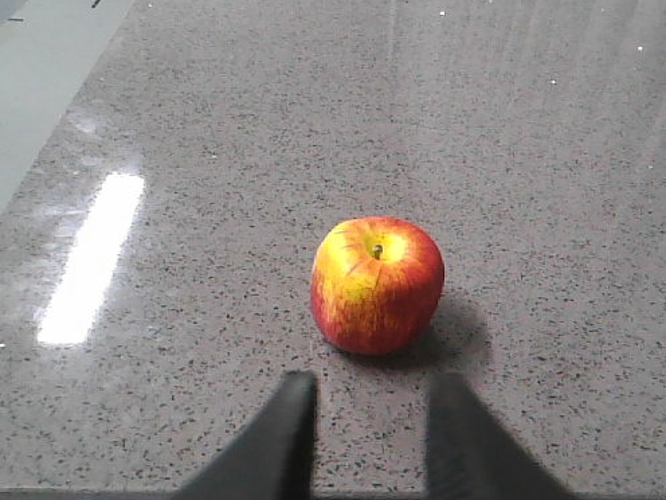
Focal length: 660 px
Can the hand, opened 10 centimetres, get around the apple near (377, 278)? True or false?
true
